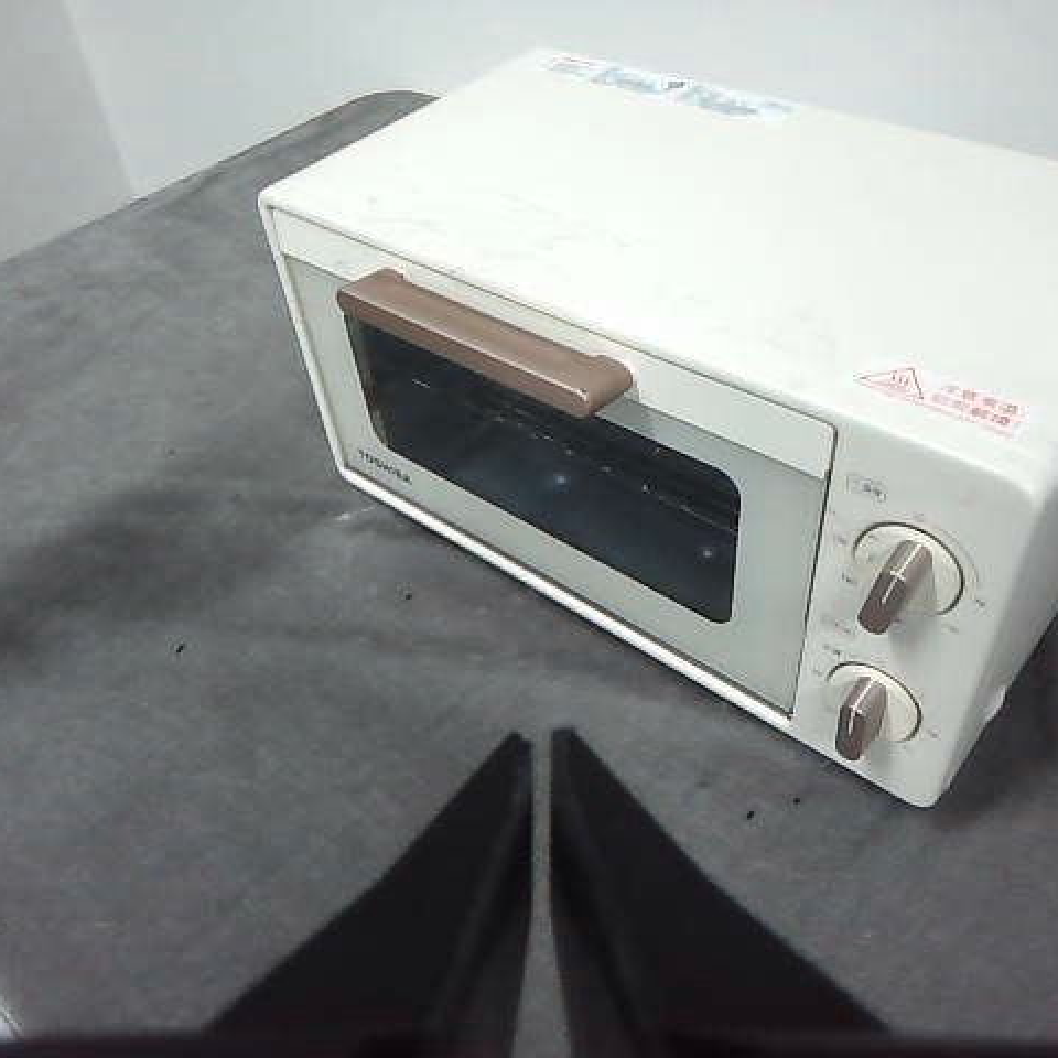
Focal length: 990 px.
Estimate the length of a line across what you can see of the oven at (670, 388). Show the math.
Actual size ~ 26.5 cm
Edge pixels: (552, 599), (825, 113)
Apparent size = sqrt((825 - 552)**2 + (599 - 113)**2) = 557 px
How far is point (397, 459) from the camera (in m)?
0.542
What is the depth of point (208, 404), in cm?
68.4
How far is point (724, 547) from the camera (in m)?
0.396
